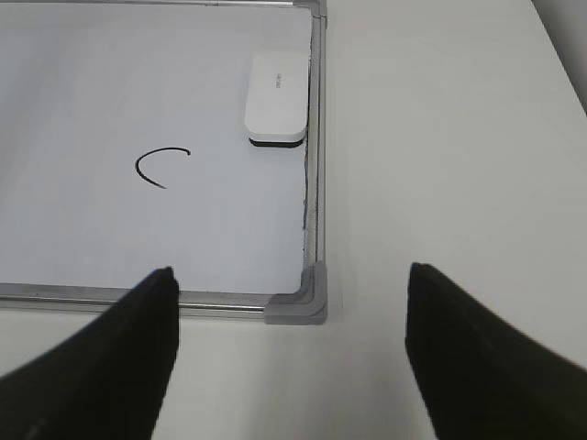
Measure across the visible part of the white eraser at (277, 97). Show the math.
Real size ≈ 6.1 cm
Endpoints: (248, 97), (308, 99)
Size in the image = √((308 − 248)² + (99 − 97)²) = 60 px
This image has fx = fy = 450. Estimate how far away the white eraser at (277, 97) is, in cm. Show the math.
Depth = focal length × real size ÷ size in the image = 450 × 6.1 ÷ 60 = 45.8 cm
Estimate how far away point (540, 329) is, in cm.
34.2
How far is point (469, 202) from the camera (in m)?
0.416
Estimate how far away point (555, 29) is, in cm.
59.1
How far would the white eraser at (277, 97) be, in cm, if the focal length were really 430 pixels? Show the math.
Depth = focal length × real size ÷ size in the image = 430 × 6.1 ÷ 60 = 43.7 cm
